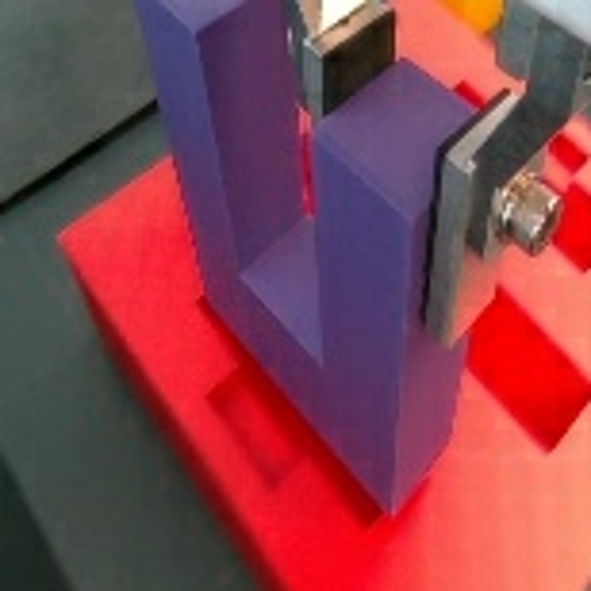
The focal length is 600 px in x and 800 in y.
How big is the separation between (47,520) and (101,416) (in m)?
0.04

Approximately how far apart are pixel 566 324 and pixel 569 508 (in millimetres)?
64

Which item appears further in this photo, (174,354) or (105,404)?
(105,404)

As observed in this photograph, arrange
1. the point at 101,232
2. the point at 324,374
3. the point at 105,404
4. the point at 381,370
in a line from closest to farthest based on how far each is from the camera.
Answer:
the point at 381,370
the point at 324,374
the point at 101,232
the point at 105,404

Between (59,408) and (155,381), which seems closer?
(155,381)

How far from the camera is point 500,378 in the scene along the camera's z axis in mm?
280

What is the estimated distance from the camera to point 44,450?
0.29 meters

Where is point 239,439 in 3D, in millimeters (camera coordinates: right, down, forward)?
(-23, 46, 256)

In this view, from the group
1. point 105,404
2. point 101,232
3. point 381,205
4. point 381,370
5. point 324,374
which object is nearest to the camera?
point 381,205

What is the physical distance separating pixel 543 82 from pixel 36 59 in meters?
0.33

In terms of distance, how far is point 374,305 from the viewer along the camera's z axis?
143 millimetres

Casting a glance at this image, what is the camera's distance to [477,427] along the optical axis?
0.22m

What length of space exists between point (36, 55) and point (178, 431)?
214mm

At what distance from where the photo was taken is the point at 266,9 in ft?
0.56

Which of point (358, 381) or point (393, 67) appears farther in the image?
point (358, 381)

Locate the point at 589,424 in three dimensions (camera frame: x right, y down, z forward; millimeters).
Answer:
(115, 37, 222)

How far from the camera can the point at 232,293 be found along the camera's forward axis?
8.72 inches

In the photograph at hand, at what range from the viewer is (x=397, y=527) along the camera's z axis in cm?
20.7

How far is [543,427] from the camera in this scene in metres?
0.27

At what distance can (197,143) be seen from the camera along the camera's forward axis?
0.614ft

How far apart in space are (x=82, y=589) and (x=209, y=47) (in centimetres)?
18.2

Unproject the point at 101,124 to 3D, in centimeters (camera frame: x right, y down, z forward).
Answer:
(-11.5, -7.6, 38.4)

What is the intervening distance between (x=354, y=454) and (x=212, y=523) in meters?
0.10
